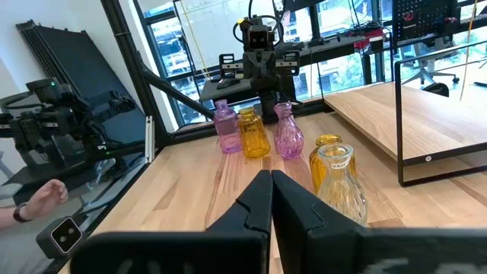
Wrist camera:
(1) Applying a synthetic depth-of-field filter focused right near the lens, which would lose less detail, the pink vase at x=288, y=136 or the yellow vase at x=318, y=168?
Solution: The yellow vase.
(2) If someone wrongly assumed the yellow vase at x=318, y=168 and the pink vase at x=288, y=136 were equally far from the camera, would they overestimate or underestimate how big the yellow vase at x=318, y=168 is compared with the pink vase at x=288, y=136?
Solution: Overestimate.
